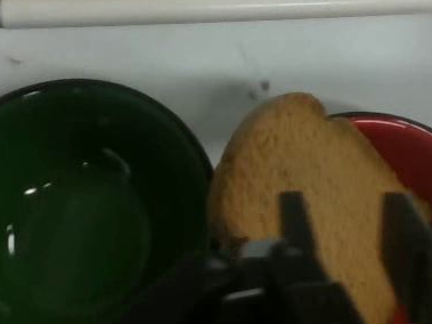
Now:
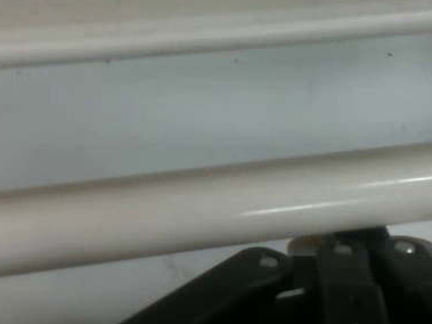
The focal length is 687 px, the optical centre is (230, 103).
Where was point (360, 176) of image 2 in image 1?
out of view
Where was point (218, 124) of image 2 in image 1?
out of view
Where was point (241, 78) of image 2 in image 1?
out of view
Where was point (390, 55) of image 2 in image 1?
out of view
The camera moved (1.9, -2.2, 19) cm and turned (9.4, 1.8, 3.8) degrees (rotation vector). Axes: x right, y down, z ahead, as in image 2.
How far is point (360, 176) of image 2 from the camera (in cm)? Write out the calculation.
Match in image 1: out of view, so can't triangulate
Estimated depth ≈ 16.7 cm
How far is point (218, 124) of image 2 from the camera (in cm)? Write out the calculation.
Match in image 1: out of view, so can't triangulate
Estimated depth ≈ 30.8 cm
